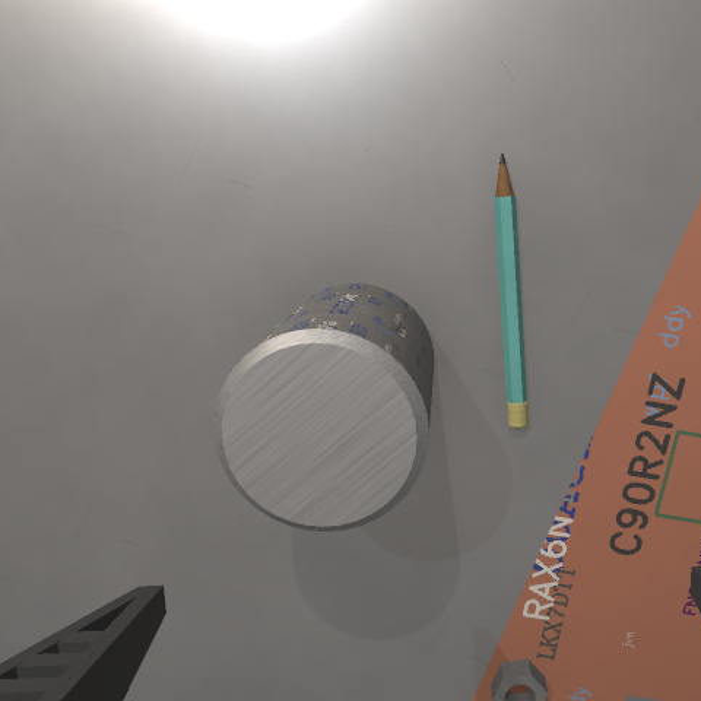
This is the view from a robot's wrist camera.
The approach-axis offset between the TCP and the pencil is 20.1 centimetres.
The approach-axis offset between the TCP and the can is 10.3 centimetres.
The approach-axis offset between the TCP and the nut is 20.4 centimetres.
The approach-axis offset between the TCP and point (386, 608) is 21.8 centimetres.
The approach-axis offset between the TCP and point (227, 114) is 21.2 centimetres.
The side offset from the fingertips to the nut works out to 4.7 centimetres to the right.
